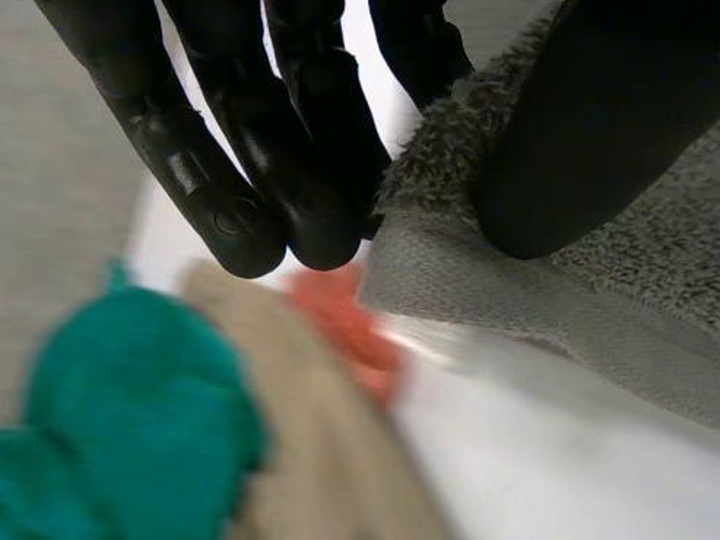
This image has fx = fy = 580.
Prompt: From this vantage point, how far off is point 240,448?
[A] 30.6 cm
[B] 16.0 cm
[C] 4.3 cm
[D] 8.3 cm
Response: A

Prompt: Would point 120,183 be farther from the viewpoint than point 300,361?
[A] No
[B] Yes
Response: B

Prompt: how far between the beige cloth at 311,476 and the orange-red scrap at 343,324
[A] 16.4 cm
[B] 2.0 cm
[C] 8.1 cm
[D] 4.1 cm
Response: C

